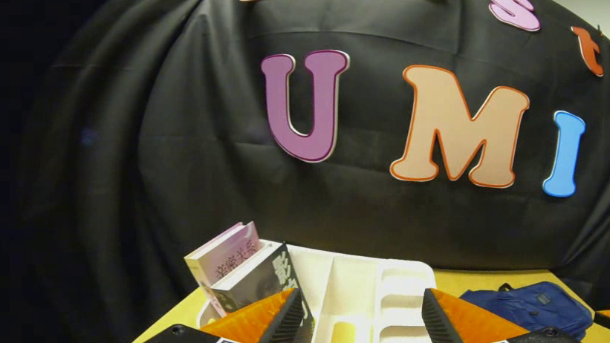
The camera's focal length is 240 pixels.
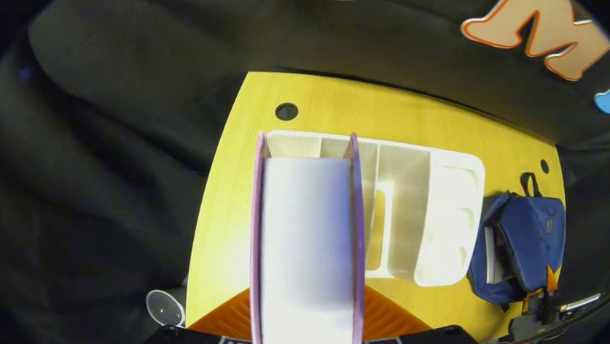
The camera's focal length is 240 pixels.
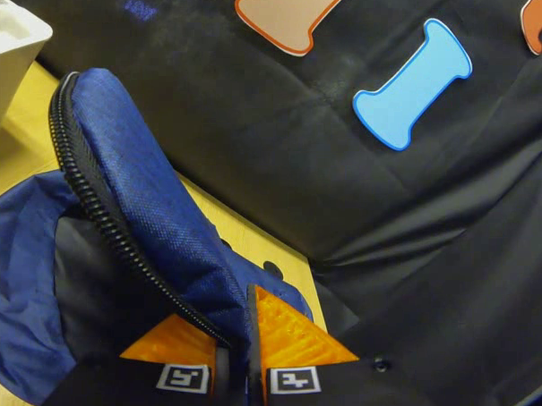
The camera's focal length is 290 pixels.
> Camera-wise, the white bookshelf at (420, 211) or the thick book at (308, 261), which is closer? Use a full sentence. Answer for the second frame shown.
From the camera's viewpoint, the closer of the white bookshelf at (420, 211) and the thick book at (308, 261) is the thick book.
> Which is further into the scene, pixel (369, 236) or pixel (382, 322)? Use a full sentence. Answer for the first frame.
Of pixel (369, 236) and pixel (382, 322), the more distant from the viewpoint is pixel (369, 236).
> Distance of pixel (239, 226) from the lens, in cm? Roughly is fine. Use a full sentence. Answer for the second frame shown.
Seen from the camera, pixel (239, 226) lies at a depth of 48 centimeters.
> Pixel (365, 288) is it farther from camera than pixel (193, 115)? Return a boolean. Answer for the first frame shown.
False
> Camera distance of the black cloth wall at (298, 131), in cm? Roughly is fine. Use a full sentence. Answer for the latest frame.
Seen from the camera, the black cloth wall at (298, 131) lies at a depth of 50 centimeters.
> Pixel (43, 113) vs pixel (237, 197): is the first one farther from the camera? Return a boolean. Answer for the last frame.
False
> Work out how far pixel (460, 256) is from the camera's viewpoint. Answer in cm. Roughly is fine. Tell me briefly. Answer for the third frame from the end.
The picture puts pixel (460, 256) at a depth of 54 centimeters.
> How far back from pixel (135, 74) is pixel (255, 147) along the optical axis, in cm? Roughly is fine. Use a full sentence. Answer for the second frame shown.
Along the optical axis, pixel (255, 147) lies beyond pixel (135, 74) by 19 centimeters.
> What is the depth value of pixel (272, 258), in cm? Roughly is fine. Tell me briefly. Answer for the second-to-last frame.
The depth at pixel (272, 258) is 8 centimeters.
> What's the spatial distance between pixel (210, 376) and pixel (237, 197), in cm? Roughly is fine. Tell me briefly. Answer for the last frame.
Between pixel (210, 376) and pixel (237, 197), the distance is 52 centimeters.
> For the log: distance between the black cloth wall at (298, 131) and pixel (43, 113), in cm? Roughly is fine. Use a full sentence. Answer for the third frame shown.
The actual distance between the black cloth wall at (298, 131) and pixel (43, 113) is close to 45 centimeters.
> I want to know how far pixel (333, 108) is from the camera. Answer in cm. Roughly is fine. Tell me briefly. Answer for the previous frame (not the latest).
From the lens, pixel (333, 108) is about 57 centimeters away.
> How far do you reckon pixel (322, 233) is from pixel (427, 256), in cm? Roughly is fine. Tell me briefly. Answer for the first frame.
The distance separating pixel (322, 233) and pixel (427, 256) is roughly 32 centimeters.
